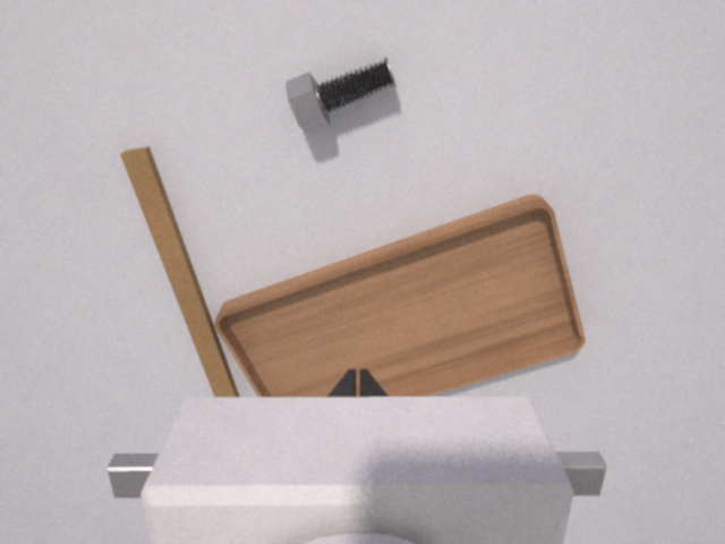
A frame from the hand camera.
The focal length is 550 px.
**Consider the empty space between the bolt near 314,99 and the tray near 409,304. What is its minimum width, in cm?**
6.0

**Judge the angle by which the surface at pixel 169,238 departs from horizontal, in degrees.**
1

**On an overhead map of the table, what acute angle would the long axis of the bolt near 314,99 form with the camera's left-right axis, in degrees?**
21

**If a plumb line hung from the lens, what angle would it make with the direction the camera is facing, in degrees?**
28

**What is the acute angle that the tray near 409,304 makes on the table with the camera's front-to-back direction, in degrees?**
68

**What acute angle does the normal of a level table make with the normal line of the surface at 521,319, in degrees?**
0

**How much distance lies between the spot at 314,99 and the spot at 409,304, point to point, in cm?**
10.7

